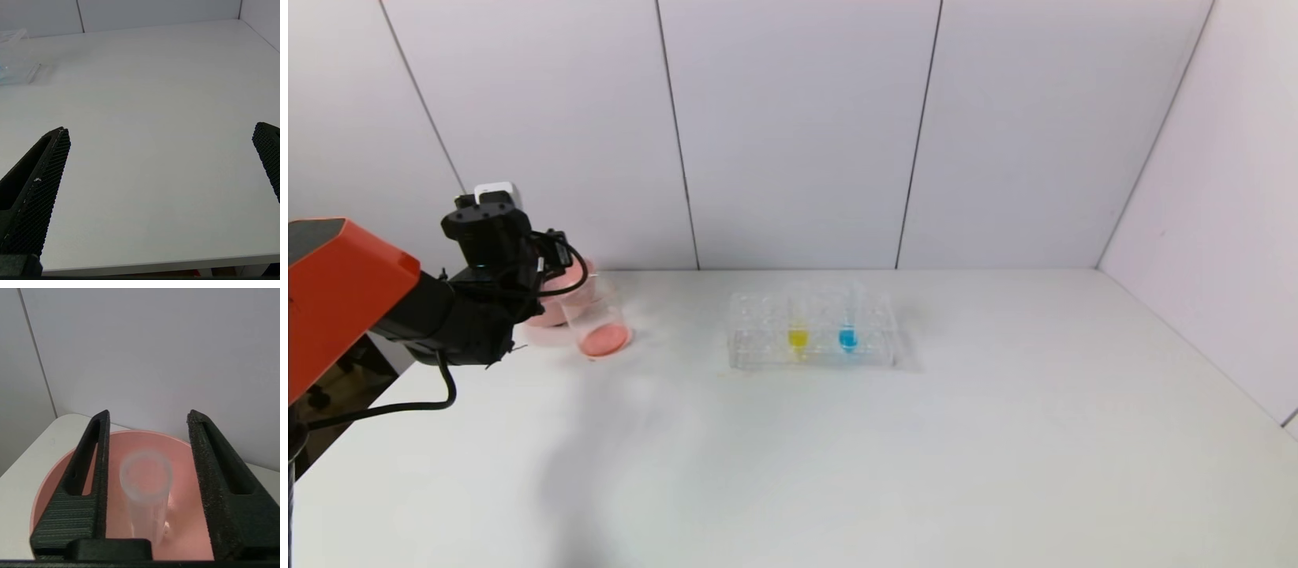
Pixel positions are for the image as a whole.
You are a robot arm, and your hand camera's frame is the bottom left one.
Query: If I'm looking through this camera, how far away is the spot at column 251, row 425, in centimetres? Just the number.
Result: 27.3
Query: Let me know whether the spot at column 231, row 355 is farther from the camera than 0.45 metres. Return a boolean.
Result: False
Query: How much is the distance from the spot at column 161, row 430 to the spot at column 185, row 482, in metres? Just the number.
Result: 0.101
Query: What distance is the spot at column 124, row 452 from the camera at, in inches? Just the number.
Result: 9.8
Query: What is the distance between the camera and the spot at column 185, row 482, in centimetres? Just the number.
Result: 24.1
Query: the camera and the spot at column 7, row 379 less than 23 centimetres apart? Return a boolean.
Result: False
